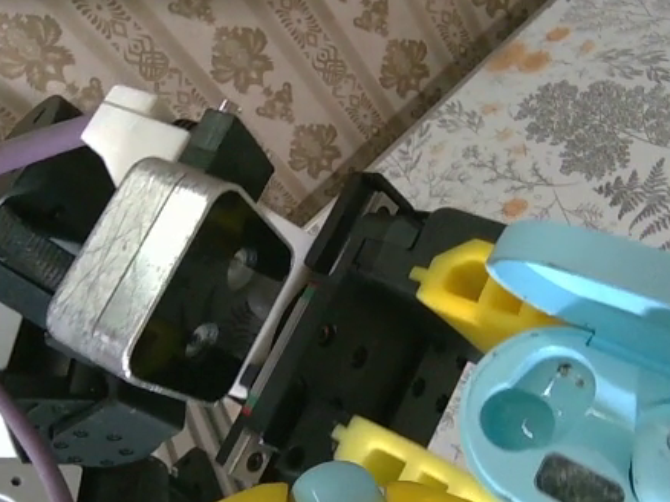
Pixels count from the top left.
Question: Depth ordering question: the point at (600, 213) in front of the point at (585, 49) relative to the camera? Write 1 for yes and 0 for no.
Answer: 1

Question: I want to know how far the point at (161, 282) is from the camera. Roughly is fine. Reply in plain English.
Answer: The distance from the camera to the point at (161, 282) is 4 in.

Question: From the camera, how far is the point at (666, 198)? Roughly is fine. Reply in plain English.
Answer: By my estimate, the point at (666, 198) is 17 in from the camera.

